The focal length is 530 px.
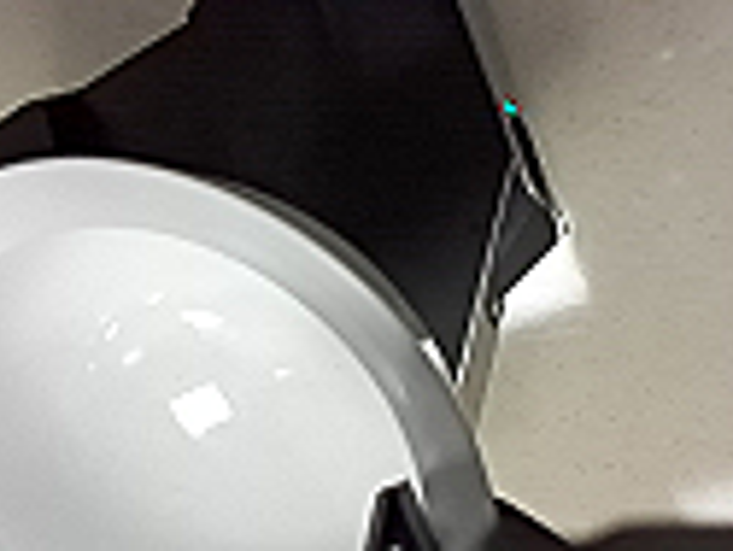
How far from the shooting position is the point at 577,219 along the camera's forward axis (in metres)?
0.677

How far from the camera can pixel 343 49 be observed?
1.391 feet

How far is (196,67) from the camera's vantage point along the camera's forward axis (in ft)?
1.696

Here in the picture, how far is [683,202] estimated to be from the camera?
0.644 metres

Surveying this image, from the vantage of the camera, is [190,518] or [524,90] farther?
[524,90]

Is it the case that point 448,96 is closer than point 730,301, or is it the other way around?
point 448,96

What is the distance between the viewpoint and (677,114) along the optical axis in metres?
0.629

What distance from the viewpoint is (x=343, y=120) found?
1.407ft

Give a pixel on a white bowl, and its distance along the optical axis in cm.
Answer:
(167, 378), 17.2 cm

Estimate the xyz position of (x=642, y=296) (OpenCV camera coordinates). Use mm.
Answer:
(346, 26, 673)

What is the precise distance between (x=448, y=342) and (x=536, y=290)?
344 mm

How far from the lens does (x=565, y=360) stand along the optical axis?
71.1 cm

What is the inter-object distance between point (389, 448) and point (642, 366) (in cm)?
62.9

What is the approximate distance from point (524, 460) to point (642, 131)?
0.460 metres

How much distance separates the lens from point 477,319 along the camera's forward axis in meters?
0.406

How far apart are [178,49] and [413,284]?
1.137 feet

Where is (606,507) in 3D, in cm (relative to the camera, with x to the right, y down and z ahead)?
(32.8, 31.7, 72.9)

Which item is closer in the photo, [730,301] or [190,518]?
[190,518]
